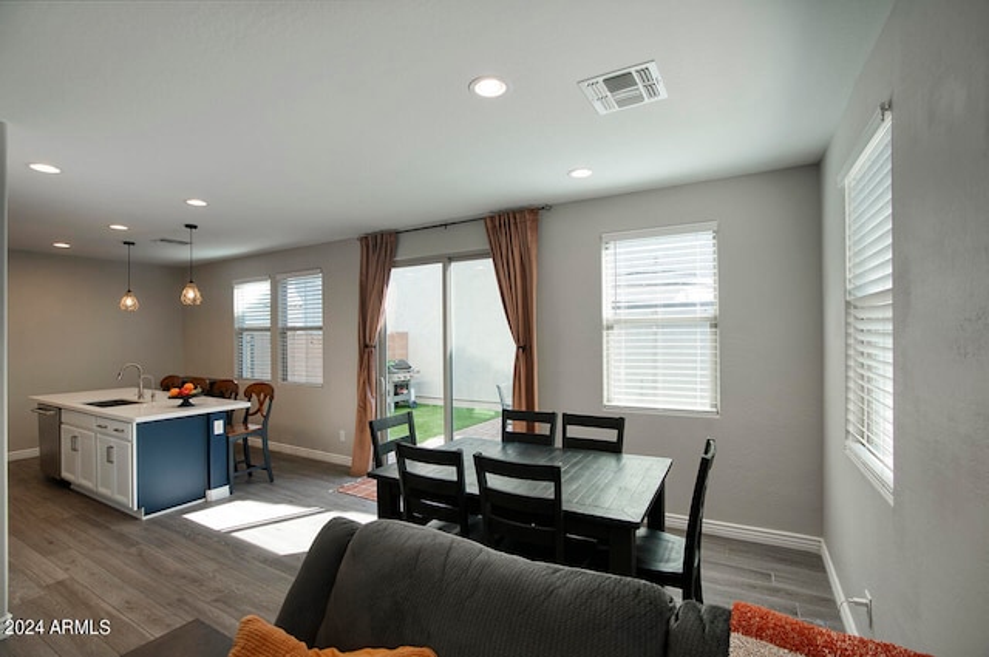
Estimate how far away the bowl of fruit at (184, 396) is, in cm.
448.4
